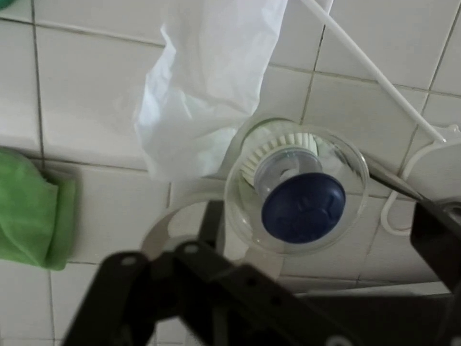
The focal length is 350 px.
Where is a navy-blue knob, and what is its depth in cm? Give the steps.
Pixel: (304, 203)
Edges: (268, 232), (340, 184)
Size in pixels = √((340 − 268)² + (232 − 184)²) = 87 px
Physical size ≈ 5.7 cm
Distance from the camera = focal length × physical size / size in pixels = 350 × 5.7 / 87 = 22.9 cm
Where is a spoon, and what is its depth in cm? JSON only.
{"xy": [460, 210], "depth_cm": 36.7}
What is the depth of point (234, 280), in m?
0.09
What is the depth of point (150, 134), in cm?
25.9
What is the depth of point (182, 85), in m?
0.28
